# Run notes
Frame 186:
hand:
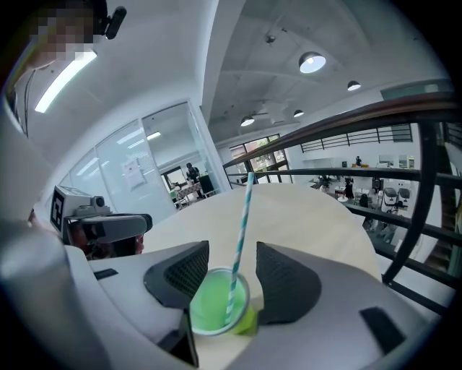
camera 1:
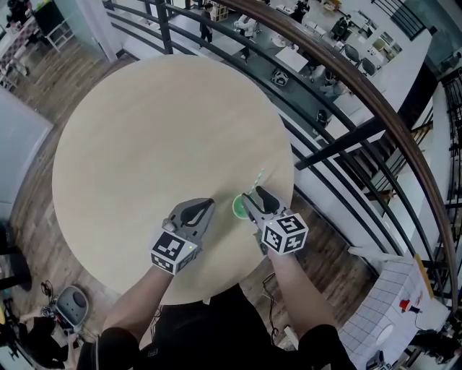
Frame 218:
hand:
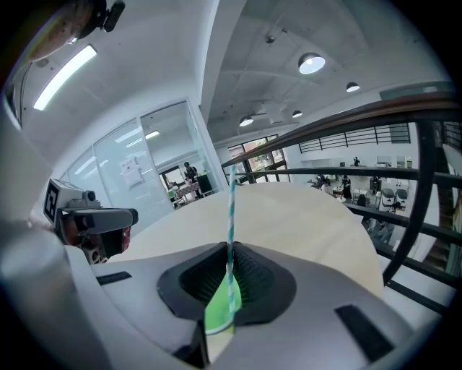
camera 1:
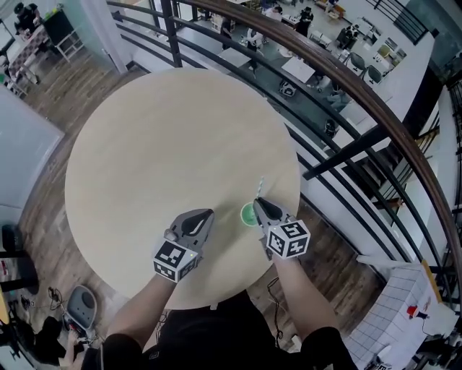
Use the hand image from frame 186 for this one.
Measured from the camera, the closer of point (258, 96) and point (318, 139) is point (318, 139).
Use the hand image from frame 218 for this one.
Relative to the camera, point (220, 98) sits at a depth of 3.1m.
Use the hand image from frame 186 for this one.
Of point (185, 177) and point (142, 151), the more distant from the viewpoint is point (185, 177).
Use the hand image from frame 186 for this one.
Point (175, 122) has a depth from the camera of 3.4m.
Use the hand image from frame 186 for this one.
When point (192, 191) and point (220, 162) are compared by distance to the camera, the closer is point (220, 162).
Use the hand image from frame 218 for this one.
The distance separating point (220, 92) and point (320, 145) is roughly 6.3m.
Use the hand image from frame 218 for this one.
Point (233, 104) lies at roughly 3.8m from the camera.
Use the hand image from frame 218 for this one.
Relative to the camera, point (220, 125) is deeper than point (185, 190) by 1.1m.
